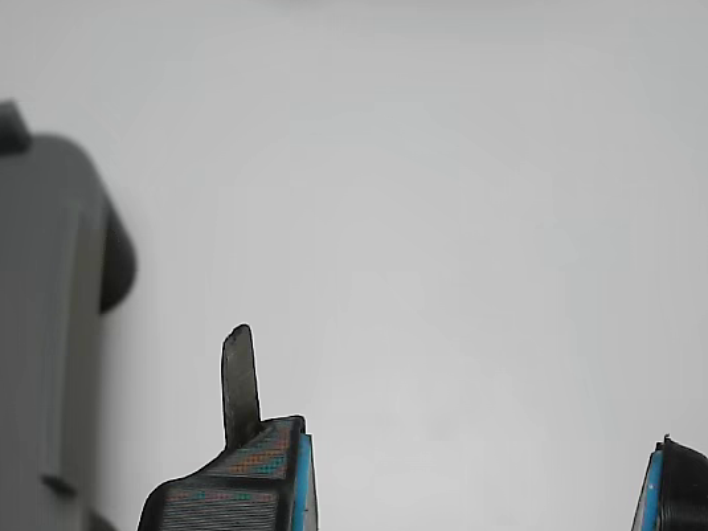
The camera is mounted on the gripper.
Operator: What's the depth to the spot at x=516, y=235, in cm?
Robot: 33.9 cm
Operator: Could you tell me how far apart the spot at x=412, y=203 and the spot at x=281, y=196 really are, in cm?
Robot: 5.0 cm
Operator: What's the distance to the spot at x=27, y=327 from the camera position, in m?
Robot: 0.267 m
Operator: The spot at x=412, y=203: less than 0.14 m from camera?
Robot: No
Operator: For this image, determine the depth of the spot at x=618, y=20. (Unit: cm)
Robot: 38.4 cm
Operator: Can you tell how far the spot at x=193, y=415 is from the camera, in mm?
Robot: 316 mm
